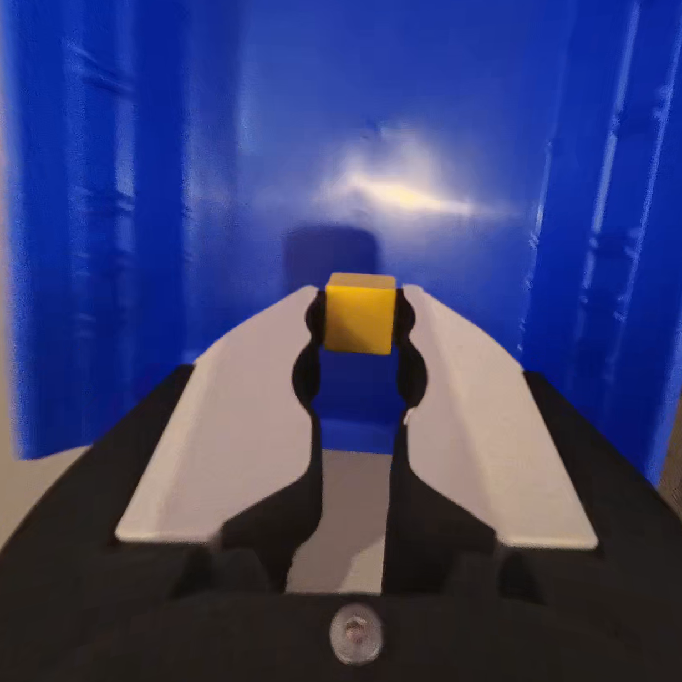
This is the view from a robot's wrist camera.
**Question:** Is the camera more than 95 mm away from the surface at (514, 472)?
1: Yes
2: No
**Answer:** 2: No

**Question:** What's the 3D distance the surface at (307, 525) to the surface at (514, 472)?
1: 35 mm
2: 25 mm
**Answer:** 1: 35 mm

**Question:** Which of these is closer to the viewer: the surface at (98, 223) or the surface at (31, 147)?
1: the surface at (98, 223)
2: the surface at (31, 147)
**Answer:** 2: the surface at (31, 147)

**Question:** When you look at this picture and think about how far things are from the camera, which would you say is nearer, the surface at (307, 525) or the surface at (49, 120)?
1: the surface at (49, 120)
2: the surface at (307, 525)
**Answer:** 2: the surface at (307, 525)

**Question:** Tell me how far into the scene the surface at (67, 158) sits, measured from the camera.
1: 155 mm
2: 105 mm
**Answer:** 1: 155 mm

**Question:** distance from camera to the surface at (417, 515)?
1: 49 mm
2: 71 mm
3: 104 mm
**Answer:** 2: 71 mm

